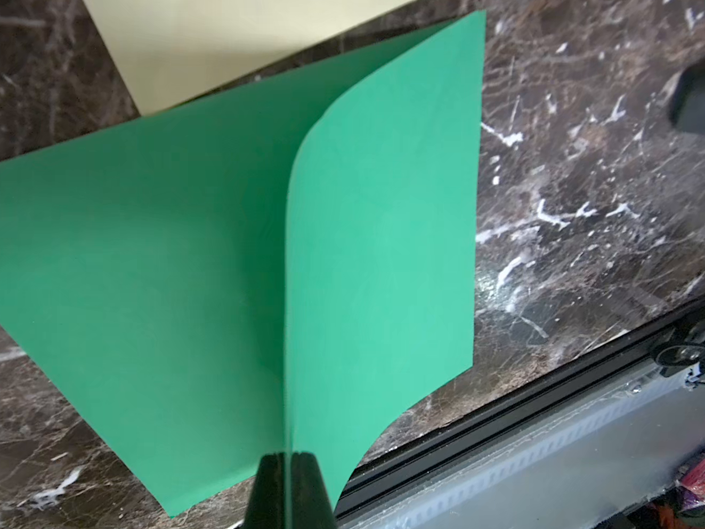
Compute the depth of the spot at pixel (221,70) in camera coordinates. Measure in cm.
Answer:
10.2 centimetres
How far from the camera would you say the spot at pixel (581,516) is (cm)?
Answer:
59.5 centimetres
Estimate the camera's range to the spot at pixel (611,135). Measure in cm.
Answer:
19.9 centimetres
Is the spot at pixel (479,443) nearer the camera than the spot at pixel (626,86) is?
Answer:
no
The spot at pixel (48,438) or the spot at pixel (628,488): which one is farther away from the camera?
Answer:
the spot at pixel (628,488)
